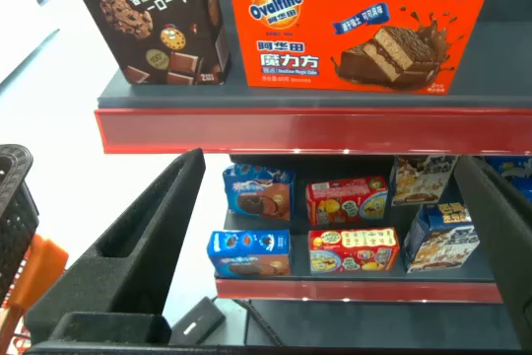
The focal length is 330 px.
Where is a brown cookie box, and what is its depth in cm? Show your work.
Location: (143, 25)
Edge pixels: (106, 42), (227, 42)
Apparent size = 227 − 106 = 121 px
Physical size ≈ 10.0 cm
Distance = focal length × physical size ÷ apparent size = 330 × 10.0 ÷ 121 = 27.3 cm
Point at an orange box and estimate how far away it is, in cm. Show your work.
Location: (356, 44)
Edge pixels: (241, 47), (464, 47)
Apparent size = 464 − 241 = 223 px
Physical size ≈ 17.8 cm
Distance = focal length × physical size ÷ apparent size = 330 × 17.8 ÷ 223 = 26.3 cm
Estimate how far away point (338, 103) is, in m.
0.287
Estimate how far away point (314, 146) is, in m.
0.300
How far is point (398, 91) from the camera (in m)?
0.287
